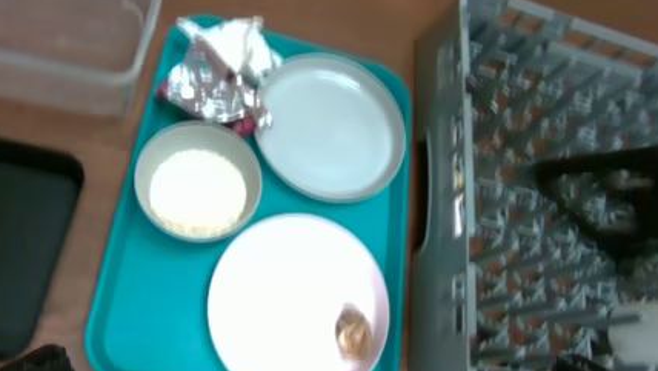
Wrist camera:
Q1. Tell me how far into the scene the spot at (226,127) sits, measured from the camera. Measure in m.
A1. 0.529 m

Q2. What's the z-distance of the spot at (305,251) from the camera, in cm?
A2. 52.9 cm

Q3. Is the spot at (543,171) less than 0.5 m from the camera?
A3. yes

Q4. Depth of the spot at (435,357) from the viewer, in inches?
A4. 19.3 in

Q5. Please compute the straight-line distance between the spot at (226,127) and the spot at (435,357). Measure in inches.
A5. 12.5 in

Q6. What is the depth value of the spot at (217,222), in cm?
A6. 49.8 cm

